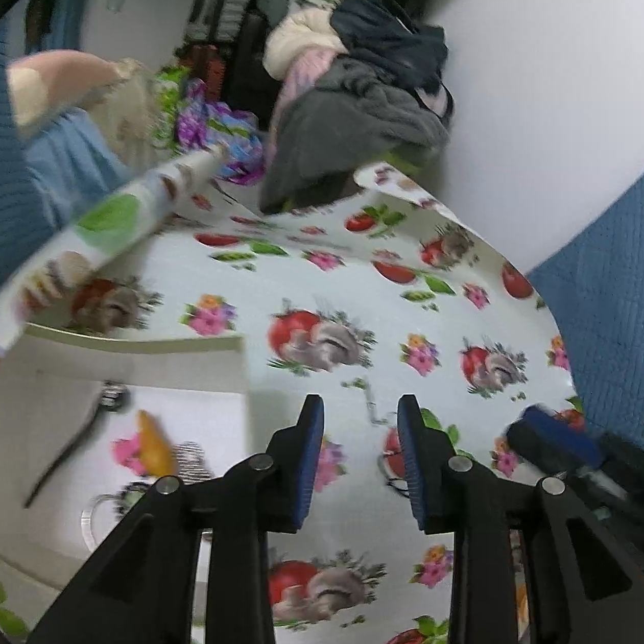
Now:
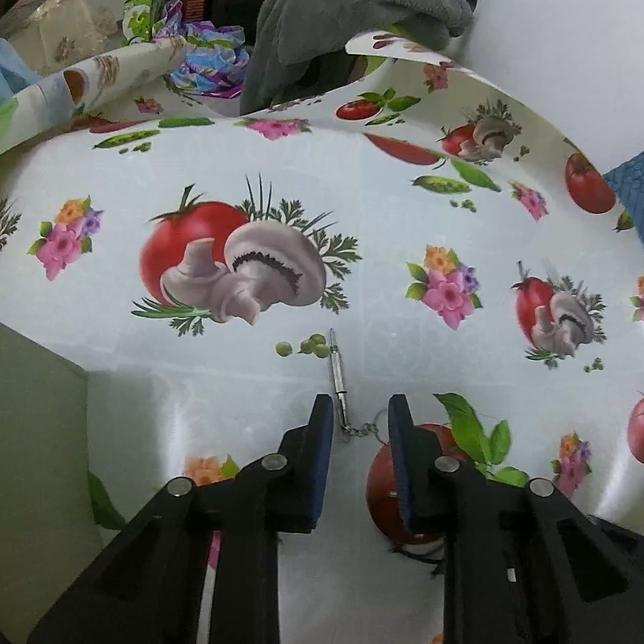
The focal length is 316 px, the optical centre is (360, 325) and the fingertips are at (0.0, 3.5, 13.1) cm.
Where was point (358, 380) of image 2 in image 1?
[378, 399]
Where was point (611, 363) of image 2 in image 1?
[531, 394]
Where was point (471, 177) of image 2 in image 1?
[436, 288]
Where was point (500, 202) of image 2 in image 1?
[454, 302]
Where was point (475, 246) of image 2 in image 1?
[437, 332]
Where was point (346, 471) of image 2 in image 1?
[374, 440]
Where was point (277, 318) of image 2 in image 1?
[339, 369]
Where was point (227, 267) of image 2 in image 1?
[314, 345]
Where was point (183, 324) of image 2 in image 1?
[296, 371]
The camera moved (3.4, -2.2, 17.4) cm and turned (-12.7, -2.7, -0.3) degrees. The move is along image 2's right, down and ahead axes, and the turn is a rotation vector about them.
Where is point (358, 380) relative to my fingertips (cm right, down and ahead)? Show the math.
In image 1: (378, 399)
Lens distortion: small
Corrected for the turn = (378, 399) rotated by (12.7, 2.7, 0.3) degrees = (392, 328)
Disparity in y = 328 - 380 = -52 px
Pixels from centre = 328 - 325 = 3 px
Depth = (focal length * move down - pixels from centre * move ahead) / disparity = (316 * (-2.2) - 3 * 17.4) / (-52) = (-695.2 - 52.2) / (-52) = -747.4 / (-52) = 14.4 cm
Right of the camera = (x - centre x) * depth / focal length = (358 - 360) * 14.4 / 316 = -0.1 cm
Down from the camera = (y - centre y) * depth / focal length = (380 - 325) * 14.4 / 316 = 2.5 cm
From the fingertips = (right, down, depth) - fingertips = (-0.1, 2.5, 14.4) - (0.0, 3.5, 13.1) = (-0.1, -1.0, 1.3) cm
Would the fingertips close on that exact spot? no
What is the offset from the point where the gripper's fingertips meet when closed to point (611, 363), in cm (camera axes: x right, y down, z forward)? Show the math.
In image 1: (531, 394)
Lens distortion: too large to triangulate
Depth by eye ~ 21.4 cm
Right of the camera ~ 22.3 cm
Down from the camera ~ 3.3 cm
From the fingertips = (right, down, depth) - fingertips = (22.3, 3.3, 21.4) - (0.0, 3.5, 13.1) = (22.3, -0.2, 8.3) cm
Would the fingertips close on that exact spot? no
